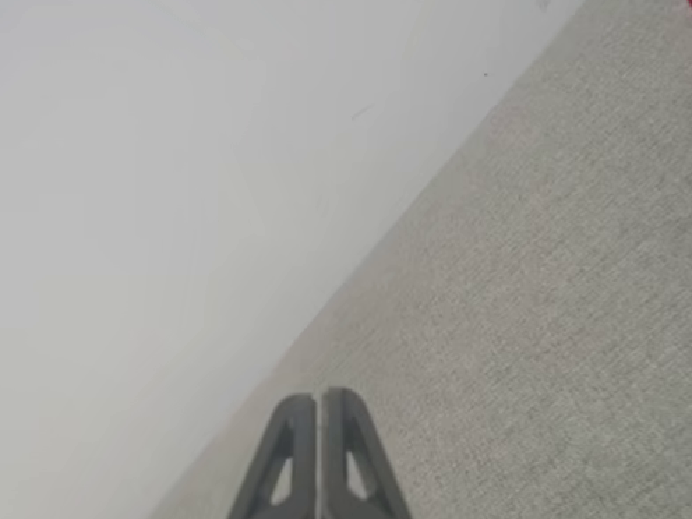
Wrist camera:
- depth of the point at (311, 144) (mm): 542
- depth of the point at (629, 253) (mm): 240
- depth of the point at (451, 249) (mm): 339
